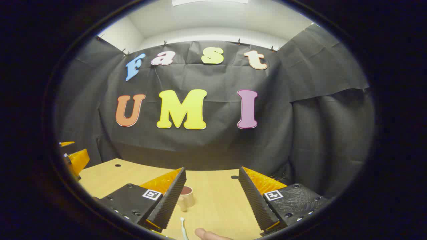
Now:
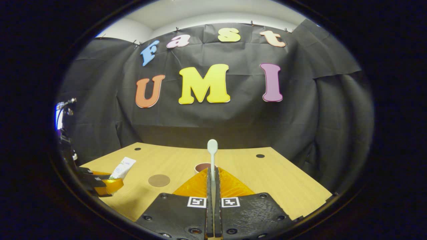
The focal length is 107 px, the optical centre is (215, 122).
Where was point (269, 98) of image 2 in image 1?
[243, 125]
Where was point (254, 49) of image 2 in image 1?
[235, 73]
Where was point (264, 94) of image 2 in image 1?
[239, 122]
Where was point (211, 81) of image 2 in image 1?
[189, 107]
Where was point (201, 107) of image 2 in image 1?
[178, 132]
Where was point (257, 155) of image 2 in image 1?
[231, 176]
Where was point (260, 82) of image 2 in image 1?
[235, 109]
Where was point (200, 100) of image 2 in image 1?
[177, 125]
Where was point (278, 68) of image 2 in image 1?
[255, 94]
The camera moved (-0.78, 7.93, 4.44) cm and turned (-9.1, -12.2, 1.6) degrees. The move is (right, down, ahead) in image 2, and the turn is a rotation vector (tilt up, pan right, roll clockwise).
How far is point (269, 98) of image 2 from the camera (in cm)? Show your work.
Same point in image 1: (243, 125)
Lens distortion: too large to triangulate
Estimated depth ≈ 62.3 cm
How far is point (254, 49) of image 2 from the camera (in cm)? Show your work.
Same point in image 1: (235, 73)
Lens distortion: too large to triangulate
Estimated depth ≈ 61.3 cm
